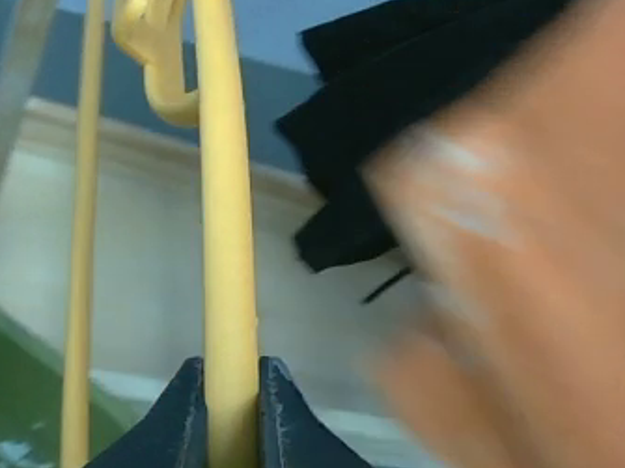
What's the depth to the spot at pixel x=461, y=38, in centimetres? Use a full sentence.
The camera sees the spot at pixel x=461, y=38 at a depth of 37.6 cm.
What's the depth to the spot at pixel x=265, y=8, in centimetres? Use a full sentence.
The camera sees the spot at pixel x=265, y=8 at a depth of 75.5 cm.
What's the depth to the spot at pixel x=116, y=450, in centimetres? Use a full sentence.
The camera sees the spot at pixel x=116, y=450 at a depth of 9.2 cm.
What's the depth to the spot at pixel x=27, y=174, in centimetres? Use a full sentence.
The camera sees the spot at pixel x=27, y=174 at a depth of 55.7 cm.
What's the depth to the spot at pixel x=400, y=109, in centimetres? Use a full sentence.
The camera sees the spot at pixel x=400, y=109 at a depth of 38.6 cm.
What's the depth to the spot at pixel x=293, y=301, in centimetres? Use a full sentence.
The camera sees the spot at pixel x=293, y=301 at a depth of 62.4 cm.
